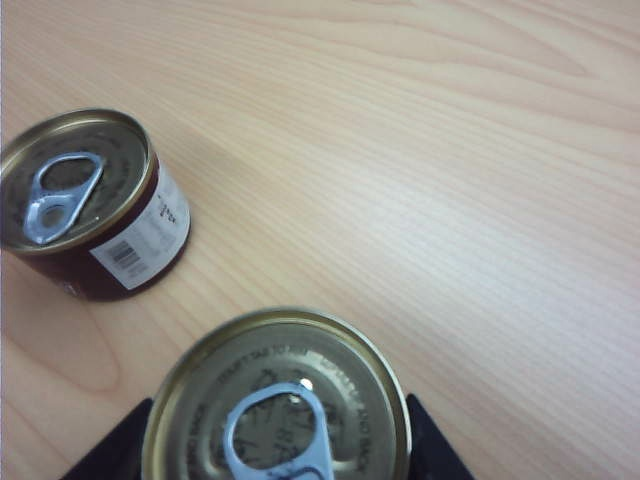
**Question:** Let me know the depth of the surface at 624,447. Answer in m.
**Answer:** Around 0.118 metres.

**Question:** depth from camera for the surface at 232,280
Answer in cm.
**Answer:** Approximately 15.5 centimetres.

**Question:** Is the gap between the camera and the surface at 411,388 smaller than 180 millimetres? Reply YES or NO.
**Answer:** YES.

